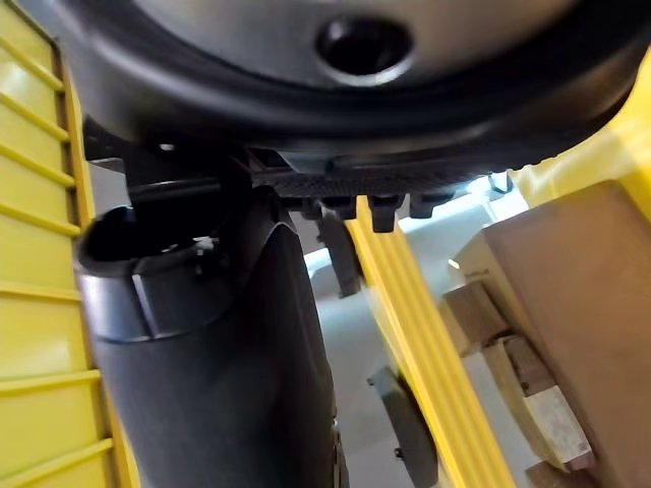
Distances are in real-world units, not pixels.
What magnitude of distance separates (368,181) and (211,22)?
46 millimetres

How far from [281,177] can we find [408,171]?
0.032 meters

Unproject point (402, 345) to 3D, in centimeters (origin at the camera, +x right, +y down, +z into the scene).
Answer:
(6.0, 8.3, 26.3)

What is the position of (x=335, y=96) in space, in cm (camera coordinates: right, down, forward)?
(0.1, -2.4, 4.9)

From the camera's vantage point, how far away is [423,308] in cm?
26.9

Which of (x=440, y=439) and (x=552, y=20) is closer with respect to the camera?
(x=552, y=20)

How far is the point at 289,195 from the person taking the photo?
9.6 cm

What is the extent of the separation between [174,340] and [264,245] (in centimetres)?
2.4

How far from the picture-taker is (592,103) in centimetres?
5.1

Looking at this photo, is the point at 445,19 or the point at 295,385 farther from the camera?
the point at 295,385

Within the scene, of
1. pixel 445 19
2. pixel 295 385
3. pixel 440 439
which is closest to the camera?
pixel 445 19

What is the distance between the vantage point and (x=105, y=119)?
5.8 cm

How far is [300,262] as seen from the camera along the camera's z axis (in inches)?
3.19

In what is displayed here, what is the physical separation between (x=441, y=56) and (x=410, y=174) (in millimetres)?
28

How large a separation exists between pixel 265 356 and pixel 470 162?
0.186ft

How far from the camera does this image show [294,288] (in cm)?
7.3

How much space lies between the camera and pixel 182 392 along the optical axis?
5.5 centimetres

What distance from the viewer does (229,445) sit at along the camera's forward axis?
0.059 m

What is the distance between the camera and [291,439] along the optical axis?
0.220 feet

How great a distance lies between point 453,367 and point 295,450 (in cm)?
23.3

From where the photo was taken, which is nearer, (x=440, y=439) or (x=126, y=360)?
(x=126, y=360)

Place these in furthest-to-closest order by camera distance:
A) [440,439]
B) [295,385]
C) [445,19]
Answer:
[440,439] → [295,385] → [445,19]

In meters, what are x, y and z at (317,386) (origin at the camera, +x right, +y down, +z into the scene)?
(-0.003, 0.035, 0.078)
